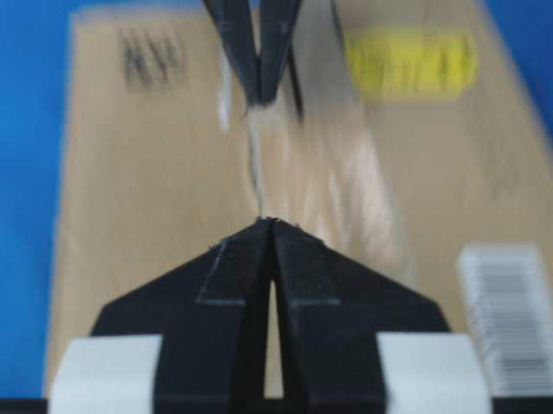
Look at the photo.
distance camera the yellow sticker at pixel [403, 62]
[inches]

10.5 inches

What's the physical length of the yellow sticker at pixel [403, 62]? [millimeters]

64 millimeters

